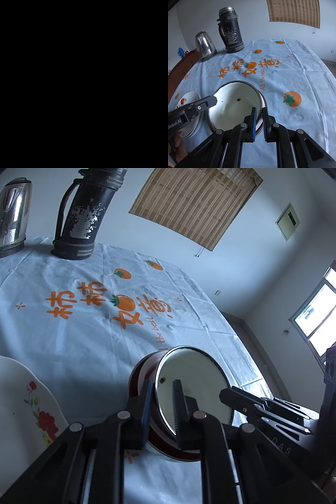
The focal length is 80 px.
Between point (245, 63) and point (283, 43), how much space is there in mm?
360

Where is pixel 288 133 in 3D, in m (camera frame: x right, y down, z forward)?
(0.037, 0.050, 0.063)

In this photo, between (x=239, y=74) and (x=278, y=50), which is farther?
(x=278, y=50)

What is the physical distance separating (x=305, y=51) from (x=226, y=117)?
1.716 feet

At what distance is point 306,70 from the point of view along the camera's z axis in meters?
0.27

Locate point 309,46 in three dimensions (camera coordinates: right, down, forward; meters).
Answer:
(1.321, -0.916, 1.365)

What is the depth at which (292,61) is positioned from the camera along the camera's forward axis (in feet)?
1.04

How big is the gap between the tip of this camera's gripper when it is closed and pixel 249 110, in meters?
0.03

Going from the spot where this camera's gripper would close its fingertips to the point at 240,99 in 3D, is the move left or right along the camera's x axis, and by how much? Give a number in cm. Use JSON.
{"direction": "left", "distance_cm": 3.7}

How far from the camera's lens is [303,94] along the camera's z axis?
0.654 feet

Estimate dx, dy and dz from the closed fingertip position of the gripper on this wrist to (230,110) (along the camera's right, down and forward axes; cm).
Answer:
(-5.9, 1.2, 3.3)

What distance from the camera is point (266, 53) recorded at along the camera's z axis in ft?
1.32

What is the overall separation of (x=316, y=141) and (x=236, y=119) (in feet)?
0.64

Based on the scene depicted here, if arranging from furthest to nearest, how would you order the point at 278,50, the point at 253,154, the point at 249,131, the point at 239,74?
the point at 278,50 > the point at 239,74 > the point at 253,154 > the point at 249,131

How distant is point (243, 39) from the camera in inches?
63.01

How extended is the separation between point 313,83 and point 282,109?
6.15 inches

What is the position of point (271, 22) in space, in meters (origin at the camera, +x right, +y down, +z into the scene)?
(0.371, -1.261, 1.223)

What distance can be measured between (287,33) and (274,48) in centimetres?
136.5

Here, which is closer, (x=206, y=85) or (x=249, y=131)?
(x=249, y=131)

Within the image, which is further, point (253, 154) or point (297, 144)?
point (253, 154)

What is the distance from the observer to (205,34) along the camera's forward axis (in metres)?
0.45

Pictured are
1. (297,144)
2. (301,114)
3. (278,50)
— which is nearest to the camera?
(297,144)

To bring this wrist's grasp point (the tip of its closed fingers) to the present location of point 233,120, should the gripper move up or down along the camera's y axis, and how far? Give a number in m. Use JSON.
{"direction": "down", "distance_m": 0.028}

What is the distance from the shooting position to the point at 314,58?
1.039ft

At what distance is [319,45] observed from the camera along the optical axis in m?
1.23

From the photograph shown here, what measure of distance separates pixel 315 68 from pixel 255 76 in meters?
0.27

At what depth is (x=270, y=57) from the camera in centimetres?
36.3
